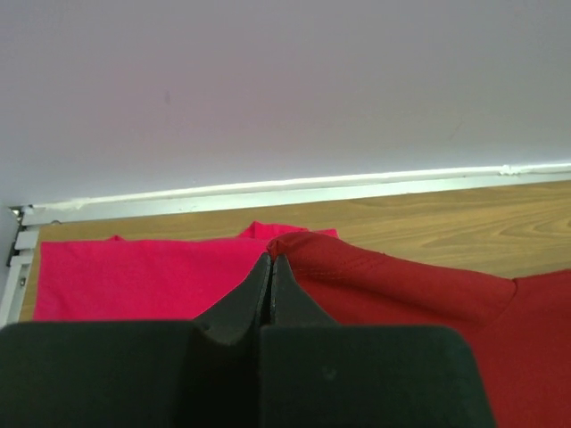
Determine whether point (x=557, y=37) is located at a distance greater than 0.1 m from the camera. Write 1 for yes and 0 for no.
1
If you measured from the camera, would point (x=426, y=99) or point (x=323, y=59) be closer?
point (x=323, y=59)
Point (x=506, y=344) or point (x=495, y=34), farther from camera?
point (x=506, y=344)
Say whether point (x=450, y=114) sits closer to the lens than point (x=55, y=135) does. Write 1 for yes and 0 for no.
0
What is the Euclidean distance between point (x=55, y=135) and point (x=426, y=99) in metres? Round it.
approx. 0.35 m
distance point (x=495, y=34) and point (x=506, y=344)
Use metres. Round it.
approx. 0.29 m
